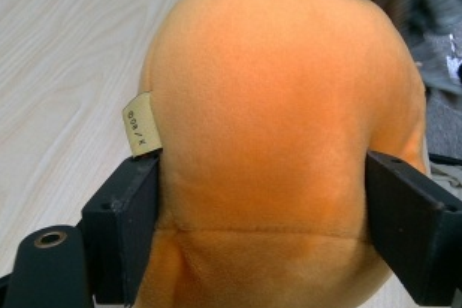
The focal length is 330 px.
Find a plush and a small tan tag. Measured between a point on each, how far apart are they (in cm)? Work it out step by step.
Plush: pixel (281, 79), depth ≈ 7.5 cm
Small tan tag: pixel (142, 132), depth ≈ 8.8 cm
Offset across the image ≈ 3.7 cm
Depth offset = 8.8 − 7.5 = 1.3 cm
Total distance = √(offset across the image² + depth offset²) = √(3.7² + 1.3²) = 3.9 cm
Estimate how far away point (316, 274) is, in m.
0.078
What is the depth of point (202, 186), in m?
0.078
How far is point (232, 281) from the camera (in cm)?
8.0
